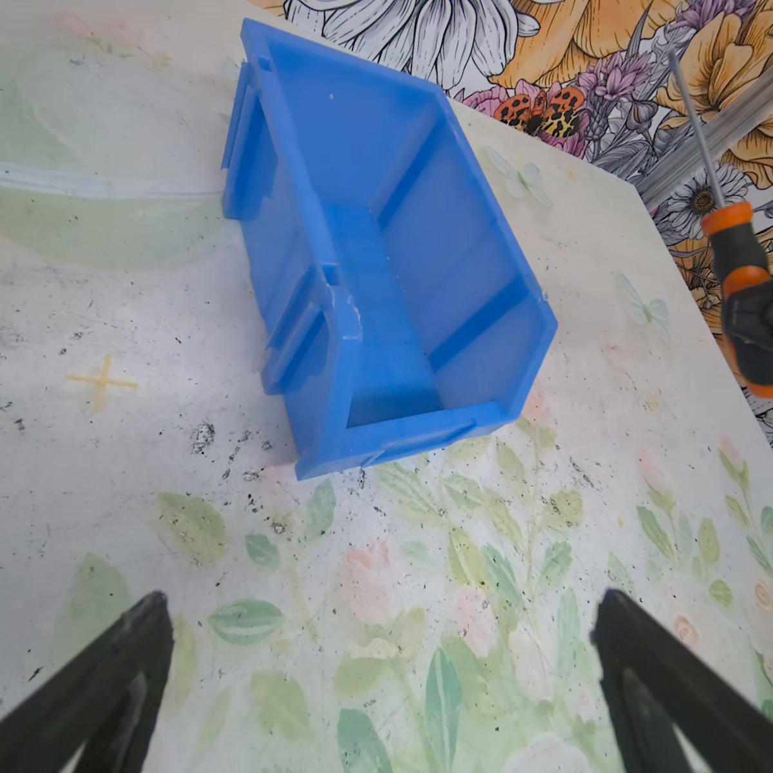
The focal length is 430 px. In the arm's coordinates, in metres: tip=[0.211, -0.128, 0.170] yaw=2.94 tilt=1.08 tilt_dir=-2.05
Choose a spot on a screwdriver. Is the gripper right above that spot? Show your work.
Screwdriver: at (737, 259)
Spot straight below the gripper: (235, 645)
Gap right in the picture ≈ 0.148 m
Gap up in the picture ≈ 0.129 m
Picture right, in the arm's axes = (cos(yaw), sin(yaw)) = (cos(2.94), sin(2.94)) = (-0.980, 0.200)
Picture up, in the arm's axes = (-sin(yaw), cos(yaw)) = (-0.200, -0.980)
Move = gap right × picture right + gap up × picture up = 0.148 × (-0.980, 0.200) + 0.129 × (-0.200, -0.980) = (-0.171, -0.097) m
Target = tip + move = (0.211, -0.128) + (-0.171, -0.097) = (0.040, -0.225) m
Length of the move = √((-0.171)² + (-0.097)²) = 0.197 m
Lined up (within 0.02 m)? 0.197 ≥ 0.02, so no
